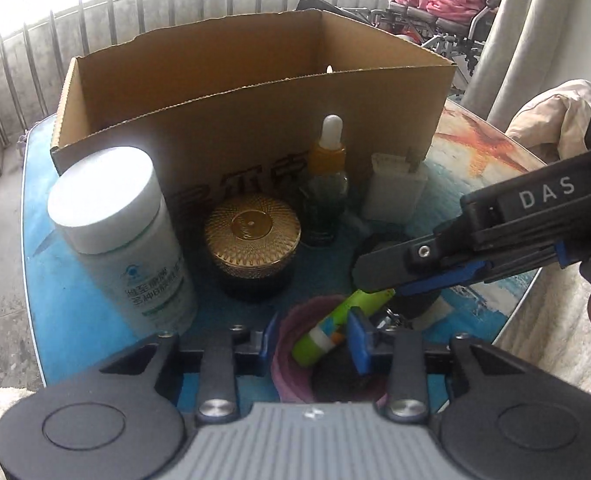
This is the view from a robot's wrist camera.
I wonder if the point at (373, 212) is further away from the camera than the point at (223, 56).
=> Nope.
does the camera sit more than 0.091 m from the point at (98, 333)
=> Yep.
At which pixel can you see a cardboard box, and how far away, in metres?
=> (240, 115), 0.167 m
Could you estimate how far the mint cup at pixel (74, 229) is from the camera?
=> I can't spot any mint cup.
